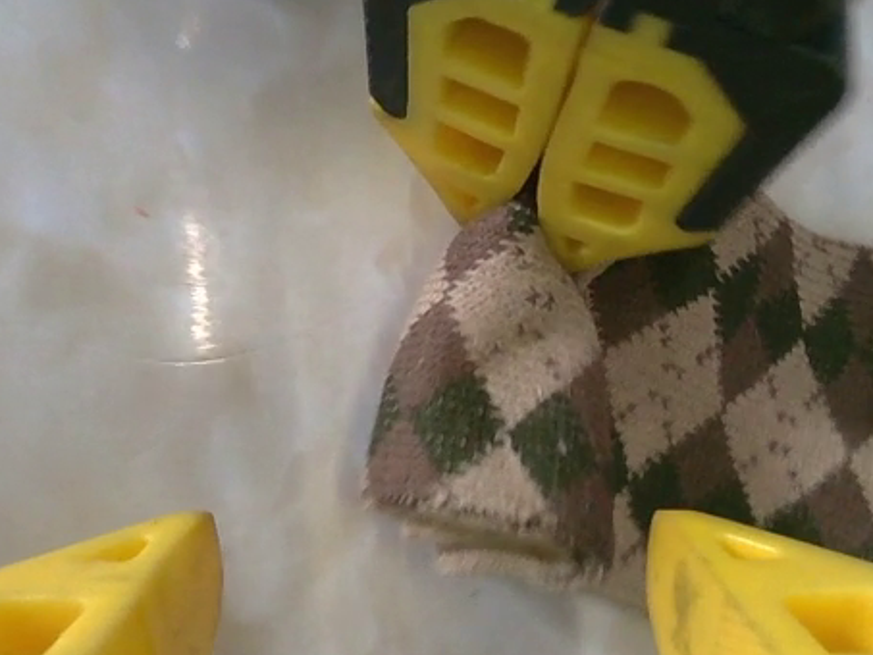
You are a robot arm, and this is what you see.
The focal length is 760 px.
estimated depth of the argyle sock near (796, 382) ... 14.7 cm.
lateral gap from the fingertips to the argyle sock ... 7.1 cm right.
